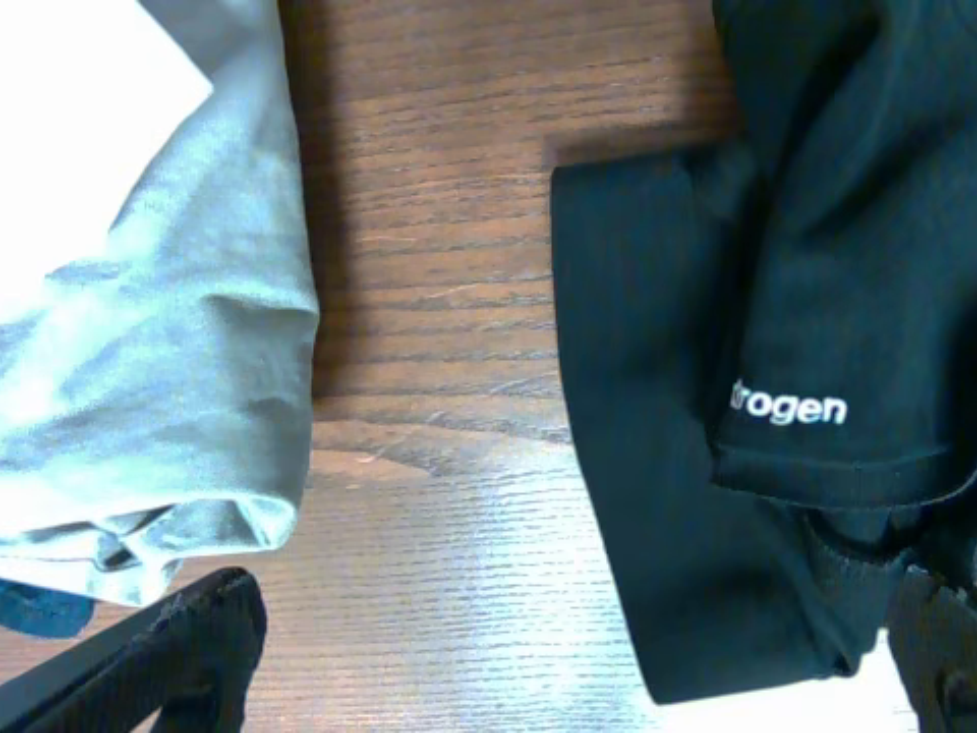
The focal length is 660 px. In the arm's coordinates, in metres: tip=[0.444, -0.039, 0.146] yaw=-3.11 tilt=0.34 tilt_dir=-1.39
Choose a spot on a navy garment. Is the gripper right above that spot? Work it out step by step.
Navy garment: pixel (37, 611)
Going straight down, the gripper lands at: (597, 410)
Offset right in the picture ~ -0.212 m
Offset up in the picture ~ -0.079 m
Picture right, in the arm's axes = (cos(yaw), sin(yaw)) = (cos(-3.11), sin(-3.11)) = (-1.000, -0.032)
Picture up, in the arm's axes = (-sin(yaw), cos(yaw)) = (0.032, -1.000)
Move = offset right * picture right + offset up * picture up = -0.212 * (-1.000, -0.032) + (-0.079) * (0.032, -1.000) = (0.209, 0.086) m
Target = tip + move = (0.444, -0.039) + (0.209, 0.086) = (0.653, 0.047) m
Length of the move = sqrt(0.209**2 + 0.086**2) = 0.226 m
Lined up (within 0.02 m)? 0.226 >= 0.02, so no
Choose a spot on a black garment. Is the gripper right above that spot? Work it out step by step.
Black garment: pixel (902, 263)
Going straight down, the gripper lands at: (597, 410)
Offset right in the picture ~ 0.088 m
Offset up in the picture ~ 0.052 m
Picture right, in the arm's axes = (cos(yaw), sin(yaw)) = (cos(-3.11), sin(-3.11)) = (-1.000, -0.032)
Picture up, in the arm's axes = (-sin(yaw), cos(yaw)) = (0.032, -1.000)
Move = offset right * picture right + offset up * picture up = 0.088 * (-1.000, -0.032) + 0.052 * (0.032, -1.000) = (-0.086, -0.055) m
Target = tip + move = (0.444, -0.039) + (-0.086, -0.055) = (0.358, -0.094) m
Length of the move = sqrt((-0.086)**2 + (-0.055)**2) = 0.102 m
Lined up (within 0.02 m)? 0.102 >= 0.02, so no
